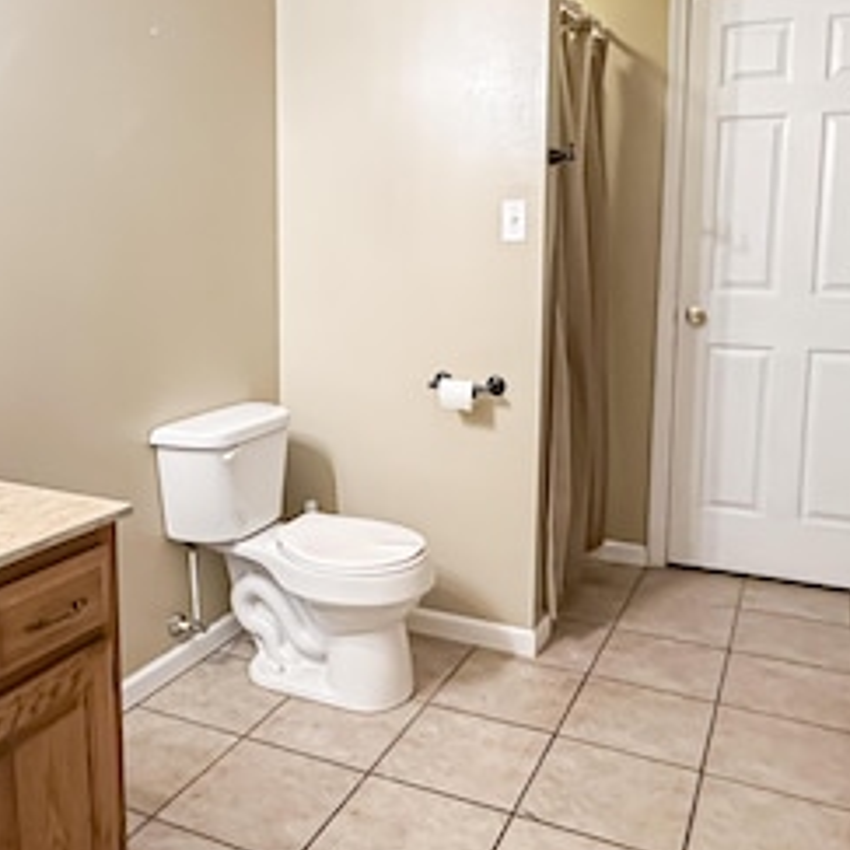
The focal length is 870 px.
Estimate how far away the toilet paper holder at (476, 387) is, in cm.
245.9
